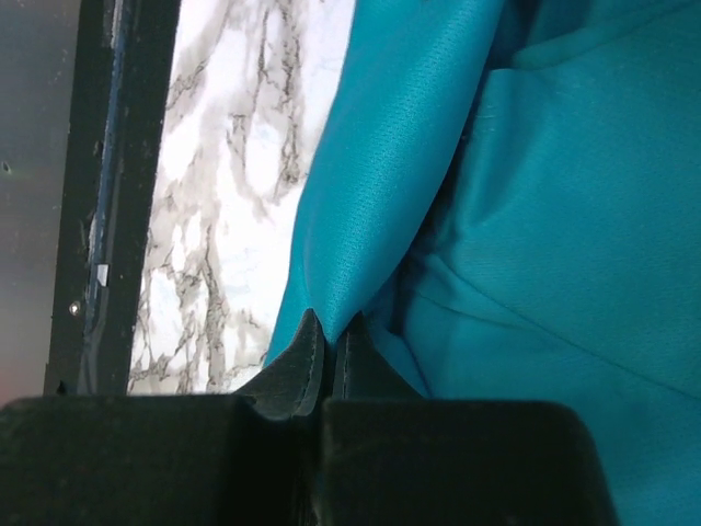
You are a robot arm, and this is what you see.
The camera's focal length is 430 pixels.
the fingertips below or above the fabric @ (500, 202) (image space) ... below
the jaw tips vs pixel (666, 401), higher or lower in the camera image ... higher
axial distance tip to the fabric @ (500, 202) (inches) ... 0.6
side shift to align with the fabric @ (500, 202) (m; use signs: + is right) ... 0.050
